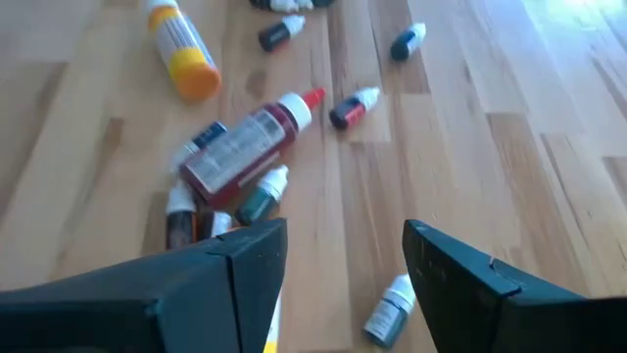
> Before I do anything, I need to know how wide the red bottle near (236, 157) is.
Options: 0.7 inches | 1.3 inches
1.3 inches
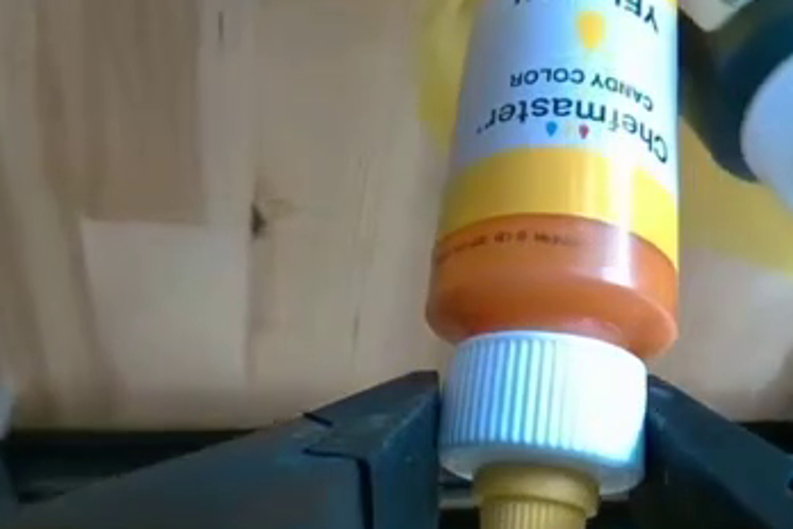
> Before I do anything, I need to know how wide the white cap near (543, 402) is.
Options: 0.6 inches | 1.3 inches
0.6 inches
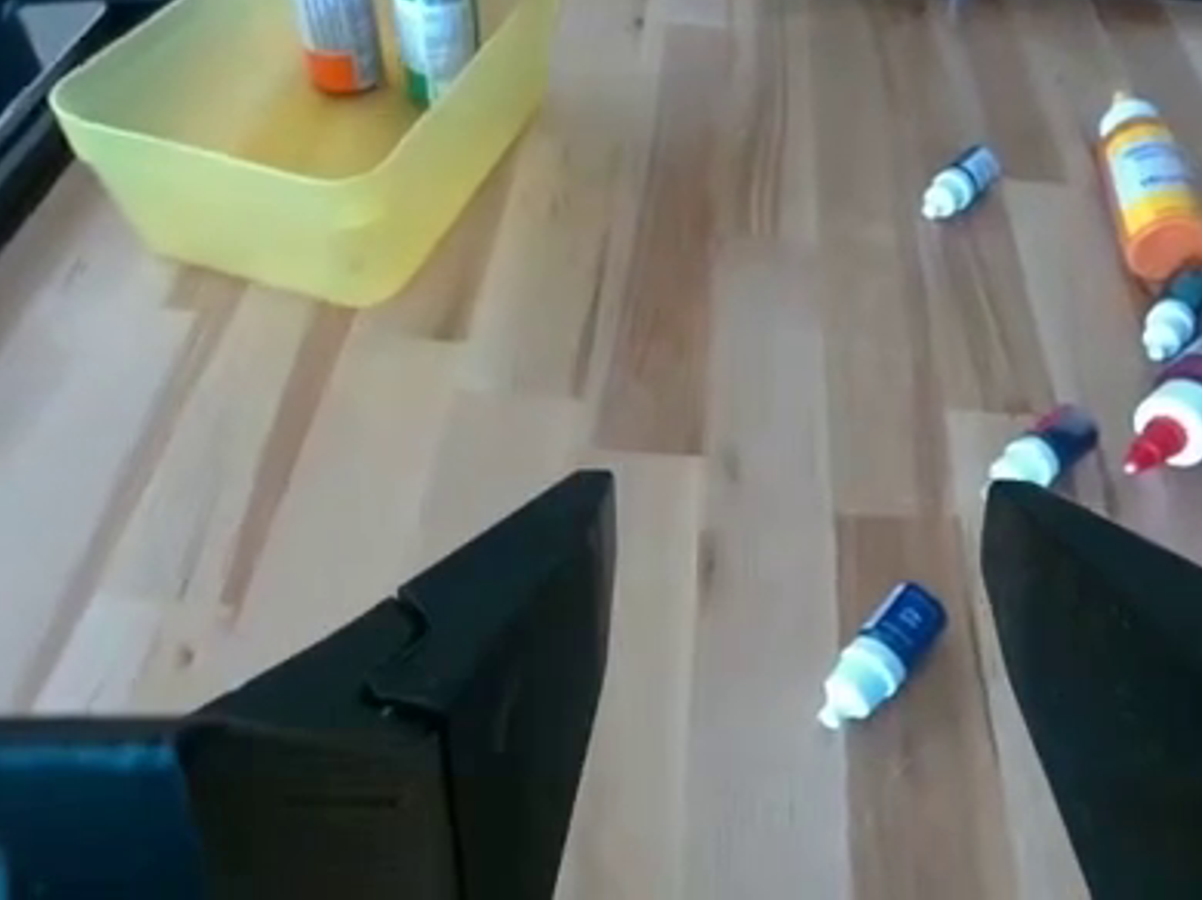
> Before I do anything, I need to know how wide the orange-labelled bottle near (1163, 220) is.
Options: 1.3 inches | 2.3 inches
1.3 inches
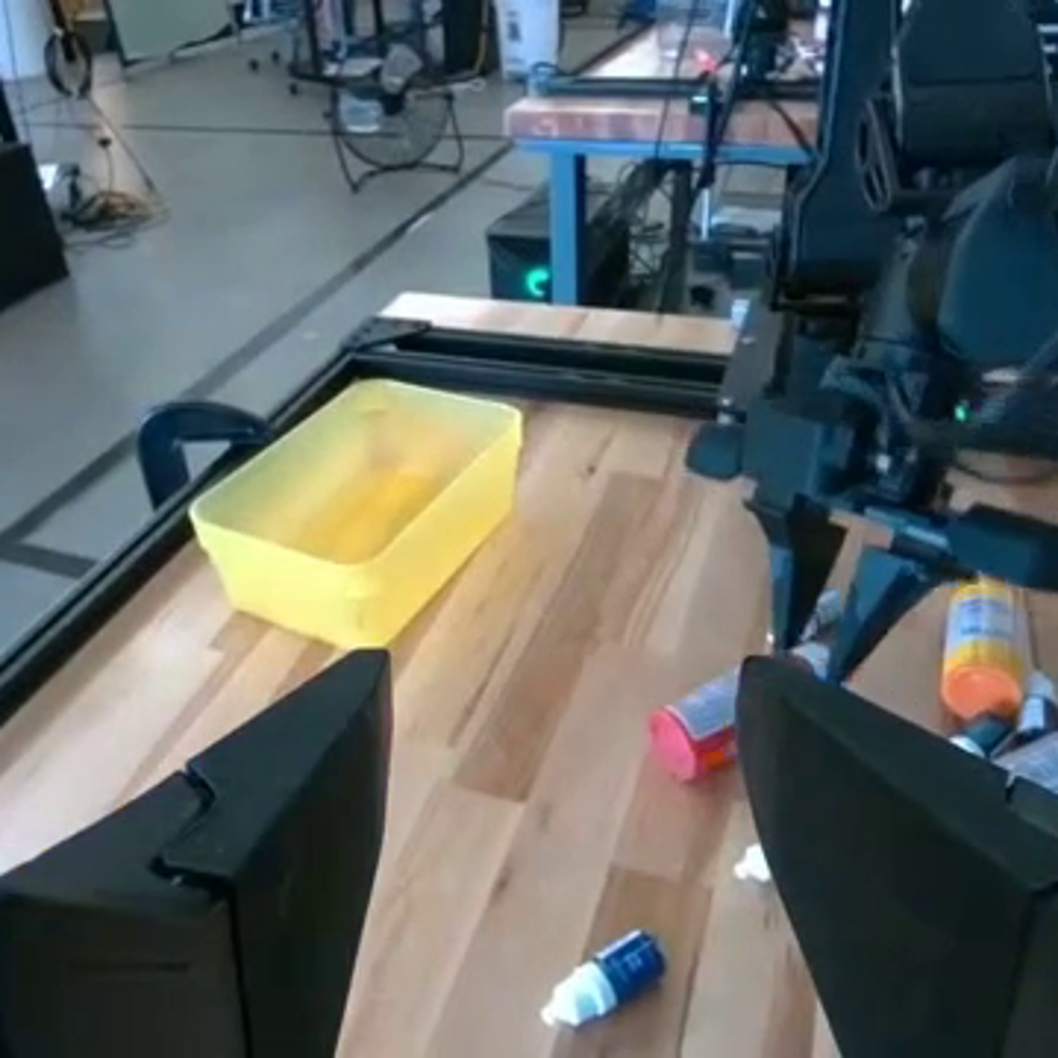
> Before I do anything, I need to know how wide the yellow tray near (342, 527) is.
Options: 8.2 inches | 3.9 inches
8.2 inches
